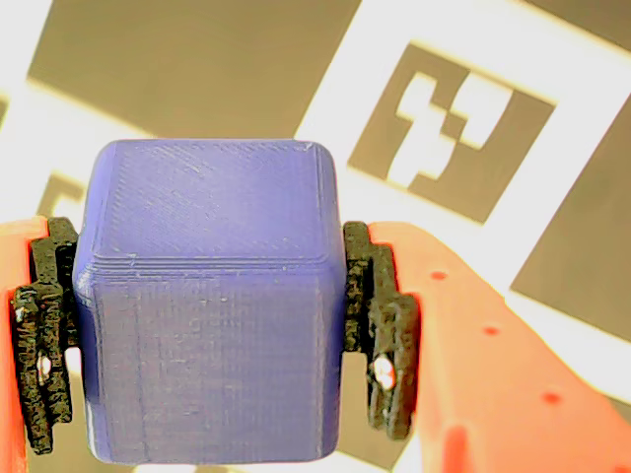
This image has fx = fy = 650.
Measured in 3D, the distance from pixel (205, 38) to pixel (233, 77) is 1.4 cm.
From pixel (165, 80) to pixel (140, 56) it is 1.1 cm.
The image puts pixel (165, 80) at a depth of 20.0 cm.
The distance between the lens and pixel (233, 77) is 19.9 cm.
